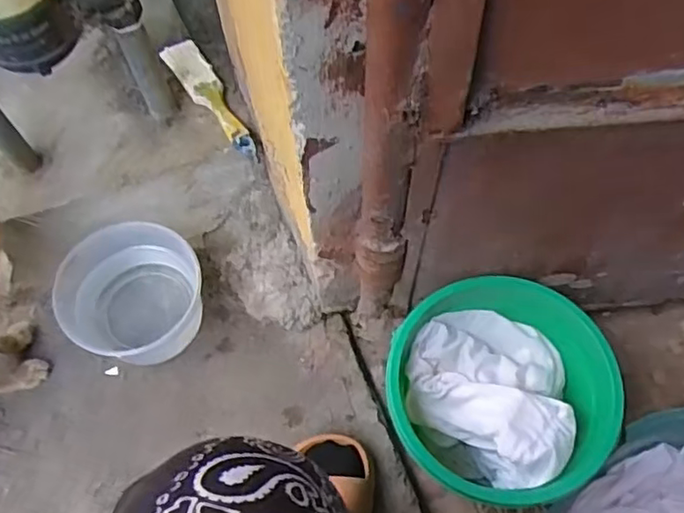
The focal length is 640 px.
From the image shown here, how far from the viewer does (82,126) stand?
0.688 meters

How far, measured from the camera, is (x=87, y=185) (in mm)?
676

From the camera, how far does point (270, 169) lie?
0.688 m

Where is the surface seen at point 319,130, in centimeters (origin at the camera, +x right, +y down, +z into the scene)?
(-1.5, -8.6, 43.4)

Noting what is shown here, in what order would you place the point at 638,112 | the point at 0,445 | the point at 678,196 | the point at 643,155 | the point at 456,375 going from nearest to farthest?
1. the point at 638,112
2. the point at 643,155
3. the point at 678,196
4. the point at 456,375
5. the point at 0,445

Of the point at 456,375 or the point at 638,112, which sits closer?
the point at 638,112

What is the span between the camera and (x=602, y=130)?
40.6 cm

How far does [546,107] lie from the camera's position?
389 millimetres

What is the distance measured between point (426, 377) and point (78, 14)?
17.41 inches

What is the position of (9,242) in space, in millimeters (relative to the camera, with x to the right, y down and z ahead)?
(-345, -14, 659)

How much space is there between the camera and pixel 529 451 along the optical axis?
1.719 feet

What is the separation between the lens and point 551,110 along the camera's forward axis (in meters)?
0.389

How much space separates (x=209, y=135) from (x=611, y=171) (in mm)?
406

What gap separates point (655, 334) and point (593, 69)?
0.446 m

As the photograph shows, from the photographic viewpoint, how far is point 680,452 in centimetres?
59.7

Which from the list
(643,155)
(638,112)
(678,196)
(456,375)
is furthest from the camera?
(456,375)

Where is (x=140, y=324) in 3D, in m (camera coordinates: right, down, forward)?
(-0.223, 0.075, 0.703)

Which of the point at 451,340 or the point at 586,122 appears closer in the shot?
the point at 586,122

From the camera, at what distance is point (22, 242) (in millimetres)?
665

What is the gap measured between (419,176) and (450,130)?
6.8cm

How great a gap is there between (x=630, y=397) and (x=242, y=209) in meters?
0.482

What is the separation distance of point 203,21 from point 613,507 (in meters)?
0.705
